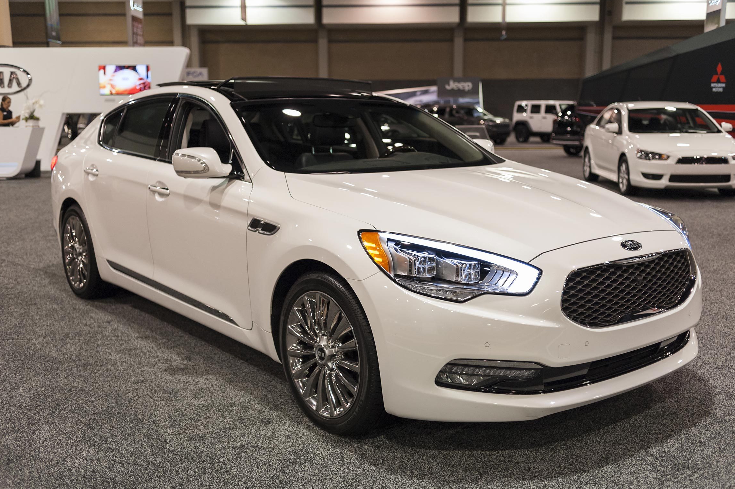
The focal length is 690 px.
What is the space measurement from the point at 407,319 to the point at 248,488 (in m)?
0.87

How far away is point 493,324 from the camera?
2.48 metres

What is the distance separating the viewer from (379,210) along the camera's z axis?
2.82m

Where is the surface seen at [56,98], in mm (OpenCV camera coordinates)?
(-7702, -3616, 17167)

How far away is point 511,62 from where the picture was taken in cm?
3418

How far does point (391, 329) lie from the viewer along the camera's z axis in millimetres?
2561

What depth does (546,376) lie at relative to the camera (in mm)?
2562

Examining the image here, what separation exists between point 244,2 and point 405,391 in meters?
23.8

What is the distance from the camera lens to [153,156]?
4.13 m

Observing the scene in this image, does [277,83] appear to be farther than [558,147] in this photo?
No

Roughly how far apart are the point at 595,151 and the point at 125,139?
9.70 m

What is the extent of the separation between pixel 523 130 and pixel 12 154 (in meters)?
19.1

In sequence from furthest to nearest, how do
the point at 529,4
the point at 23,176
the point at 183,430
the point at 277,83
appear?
the point at 529,4 → the point at 23,176 → the point at 277,83 → the point at 183,430

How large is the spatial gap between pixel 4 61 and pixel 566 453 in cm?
1822

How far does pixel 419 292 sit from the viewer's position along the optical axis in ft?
8.32

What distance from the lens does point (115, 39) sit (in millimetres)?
34905

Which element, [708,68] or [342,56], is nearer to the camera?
[708,68]

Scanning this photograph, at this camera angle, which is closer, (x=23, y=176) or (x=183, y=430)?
(x=183, y=430)

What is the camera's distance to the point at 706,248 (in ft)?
22.4

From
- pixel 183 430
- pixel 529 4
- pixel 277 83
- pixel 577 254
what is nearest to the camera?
pixel 577 254

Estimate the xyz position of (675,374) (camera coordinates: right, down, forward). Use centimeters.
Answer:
(161, 68, 361)

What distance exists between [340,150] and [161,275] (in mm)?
1255

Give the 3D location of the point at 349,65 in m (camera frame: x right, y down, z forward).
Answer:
(-0.91, -8.91, 34.36)
